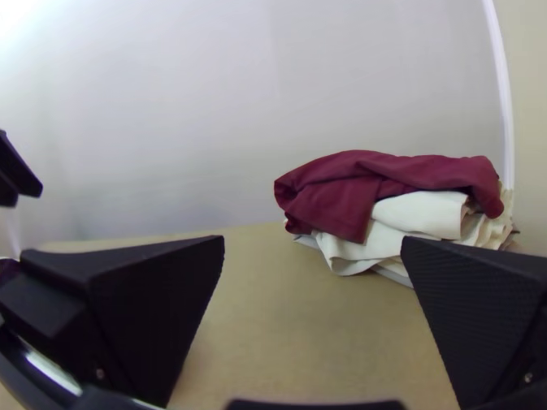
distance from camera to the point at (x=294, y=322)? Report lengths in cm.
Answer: That's 28.0cm.
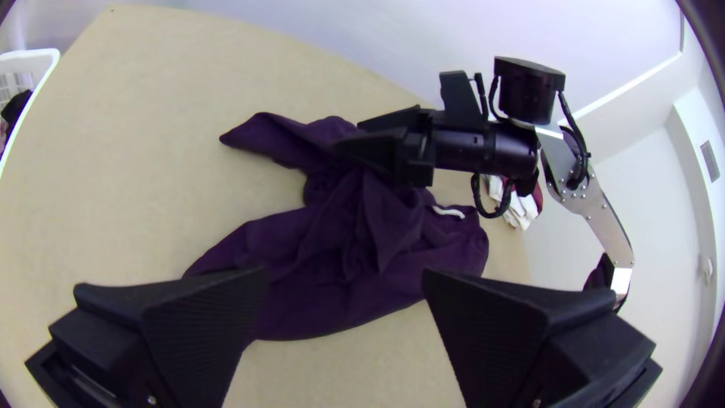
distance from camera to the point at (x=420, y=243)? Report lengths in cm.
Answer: That's 38.1cm.
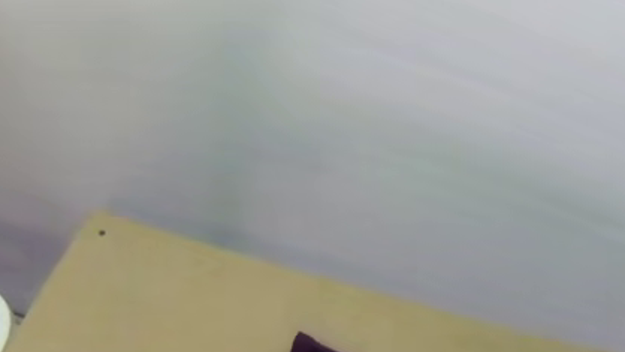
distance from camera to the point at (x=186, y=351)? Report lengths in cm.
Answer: That's 41.7cm.
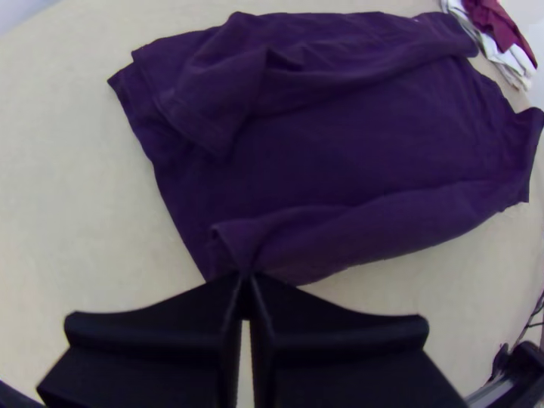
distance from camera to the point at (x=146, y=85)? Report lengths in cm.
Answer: That's 18.4cm.
